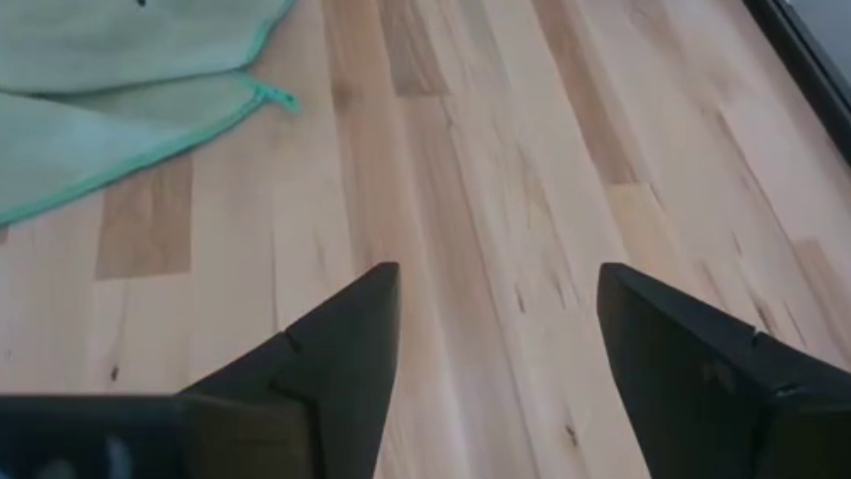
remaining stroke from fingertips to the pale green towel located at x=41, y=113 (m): 0.225
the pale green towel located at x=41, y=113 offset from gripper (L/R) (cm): 25.3 to the left
